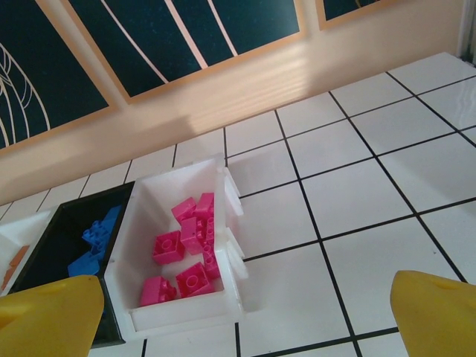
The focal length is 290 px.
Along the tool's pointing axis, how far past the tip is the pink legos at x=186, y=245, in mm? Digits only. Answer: 207
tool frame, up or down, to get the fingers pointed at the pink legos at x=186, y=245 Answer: down
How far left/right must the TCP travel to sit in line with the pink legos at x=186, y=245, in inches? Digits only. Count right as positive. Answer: -2.5
